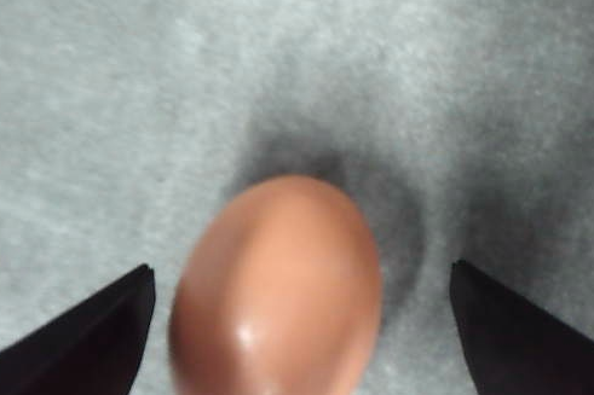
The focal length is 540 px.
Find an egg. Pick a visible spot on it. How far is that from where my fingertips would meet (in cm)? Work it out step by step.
Where the fingertips would meet: at (305, 280), depth ≈ 12.3 cm
Egg: at (274, 323), depth ≈ 10.1 cm
Ahead = object depth - fingertip depth = 10.1 - 12.3 = -2.2 cm
Right of the fingertips ≈ -0.6 cm
Down from the fingertips ≈ 0.2 cm
Straight-line distance = sqrt(ahead^2 + right^2 + down^2) = sqrt((-2.2)^2 + (-0.6)^2 + 0.2^2) = 2.3 cm
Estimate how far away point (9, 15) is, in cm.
16.3
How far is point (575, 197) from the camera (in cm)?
12.5
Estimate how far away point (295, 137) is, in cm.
14.1
